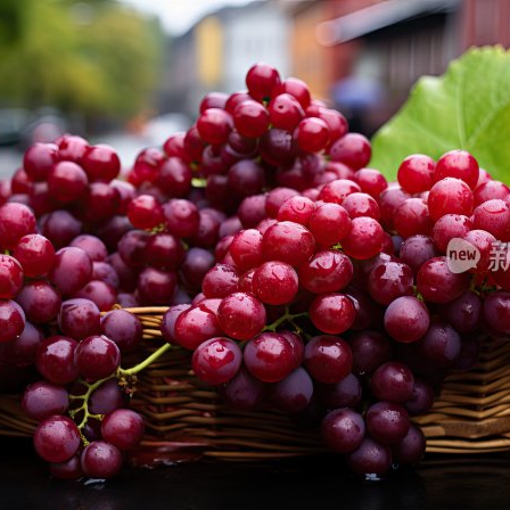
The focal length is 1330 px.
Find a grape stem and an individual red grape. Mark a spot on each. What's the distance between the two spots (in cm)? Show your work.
Grape stem: pixel (101, 381), depth ≈ 53.7 cm
Individual red grape: pixel (270, 356), depth ≈ 51.0 cm
Difference in the image plane ≈ 6.9 cm
Depth difference = 53.7 - 51.0 = 2.7 cm
Distance = √(difference in the image plane² + depth difference²) = √(6.9² + 2.7²) = 7.4 cm
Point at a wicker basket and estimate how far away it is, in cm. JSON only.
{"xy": [236, 432], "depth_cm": 56.0}
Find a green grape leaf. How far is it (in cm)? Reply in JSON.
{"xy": [504, 128], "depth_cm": 67.2}
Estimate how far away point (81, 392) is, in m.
0.543
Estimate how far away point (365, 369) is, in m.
0.534
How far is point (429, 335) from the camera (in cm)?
52.5
